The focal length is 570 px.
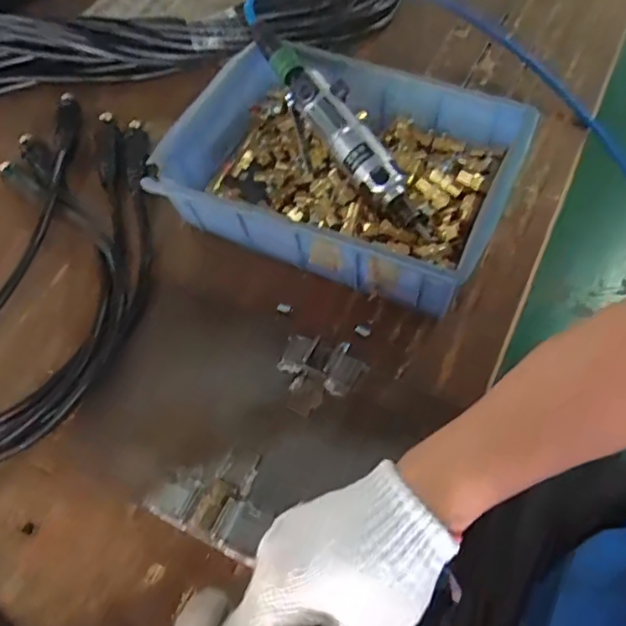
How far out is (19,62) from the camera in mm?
659

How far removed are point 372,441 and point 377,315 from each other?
122 mm

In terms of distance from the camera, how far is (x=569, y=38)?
30.23 inches

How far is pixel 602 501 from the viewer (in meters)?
0.508

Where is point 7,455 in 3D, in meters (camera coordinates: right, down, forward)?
(-0.248, 0.116, 0.460)

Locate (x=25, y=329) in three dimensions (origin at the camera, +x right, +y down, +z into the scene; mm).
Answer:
(-265, 15, 521)

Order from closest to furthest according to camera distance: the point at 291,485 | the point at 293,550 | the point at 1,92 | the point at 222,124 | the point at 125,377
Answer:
the point at 293,550
the point at 291,485
the point at 125,377
the point at 222,124
the point at 1,92

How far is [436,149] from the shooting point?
553 millimetres

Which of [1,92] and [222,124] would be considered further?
[1,92]

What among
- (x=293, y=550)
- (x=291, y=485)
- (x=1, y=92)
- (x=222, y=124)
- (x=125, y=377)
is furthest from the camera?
(x=1, y=92)

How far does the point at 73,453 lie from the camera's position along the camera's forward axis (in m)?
0.452

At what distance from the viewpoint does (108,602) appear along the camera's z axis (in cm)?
39.6

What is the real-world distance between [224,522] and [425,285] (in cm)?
23.1

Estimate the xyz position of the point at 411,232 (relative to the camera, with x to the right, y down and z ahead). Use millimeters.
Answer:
(86, -71, 493)

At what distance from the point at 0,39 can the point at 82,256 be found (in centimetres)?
30.3

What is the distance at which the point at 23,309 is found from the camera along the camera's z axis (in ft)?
1.727

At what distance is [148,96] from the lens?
0.680 meters

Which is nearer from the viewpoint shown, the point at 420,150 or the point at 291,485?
the point at 291,485

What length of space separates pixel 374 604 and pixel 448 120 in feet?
1.388

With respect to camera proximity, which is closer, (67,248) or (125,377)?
(125,377)

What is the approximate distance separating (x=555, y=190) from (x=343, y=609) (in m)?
0.457

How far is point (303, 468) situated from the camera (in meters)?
0.430

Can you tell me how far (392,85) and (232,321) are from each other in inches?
10.85
